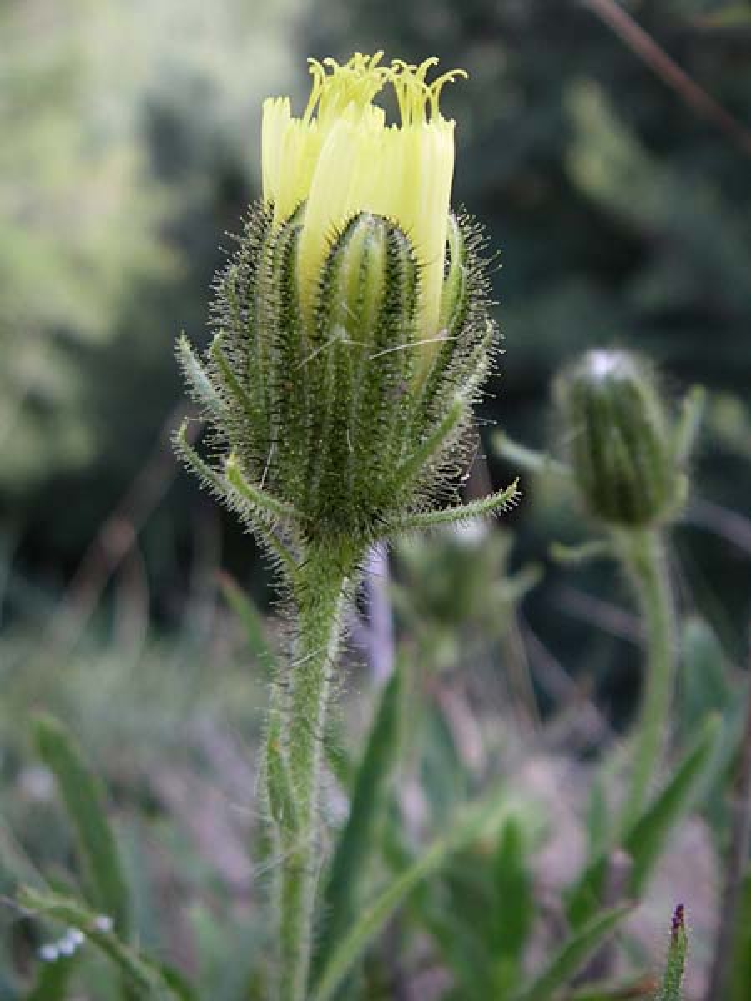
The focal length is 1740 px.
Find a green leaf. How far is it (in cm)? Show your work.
Location: (361, 818)
Edge pixels: (321, 968), (401, 668)
Size in the image = √((401 − 321)² + (968 − 668)²) = 310 px
Real size ≈ 2.1 cm
Depth = focal length × real size / size in the image = 1740 × 2.1 / 310 = 11.8 cm
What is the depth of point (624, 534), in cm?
13.7
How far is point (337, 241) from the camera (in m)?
0.093
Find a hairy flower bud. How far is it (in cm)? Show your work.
Location: (346, 314)
Edge pixels: (316, 534), (379, 54)
Size in the image = √((379 − 316)² + (534 − 54)²) = 484 px
Real size ≈ 2.7 cm
Depth = focal length × real size / size in the image = 1740 × 2.7 / 484 = 9.7 cm
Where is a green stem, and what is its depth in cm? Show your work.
Location: (658, 659)
Edge pixels: (631, 823), (651, 529)
Size in the image = √((651 − 631)² + (823 − 529)²) = 295 px
Real size ≈ 2.2 cm
Depth = focal length × real size / size in the image = 1740 × 2.2 / 295 = 13.0 cm
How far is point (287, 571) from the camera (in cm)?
10.0
